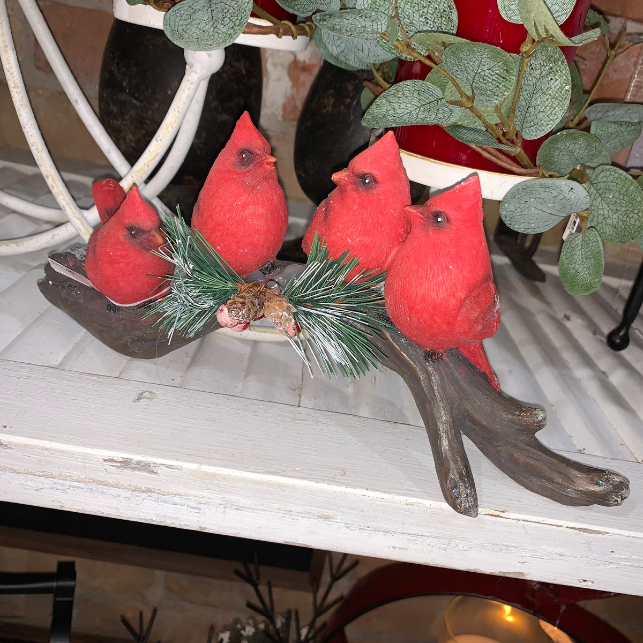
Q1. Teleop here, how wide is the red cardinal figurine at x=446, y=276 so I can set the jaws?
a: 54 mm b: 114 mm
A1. a

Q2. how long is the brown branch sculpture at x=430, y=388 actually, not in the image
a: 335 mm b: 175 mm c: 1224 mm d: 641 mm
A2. a

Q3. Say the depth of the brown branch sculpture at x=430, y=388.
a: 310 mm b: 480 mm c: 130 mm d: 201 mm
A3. b

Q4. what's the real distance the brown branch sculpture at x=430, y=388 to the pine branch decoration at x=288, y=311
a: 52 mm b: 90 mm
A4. b

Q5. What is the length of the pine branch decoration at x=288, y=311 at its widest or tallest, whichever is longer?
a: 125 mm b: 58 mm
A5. a

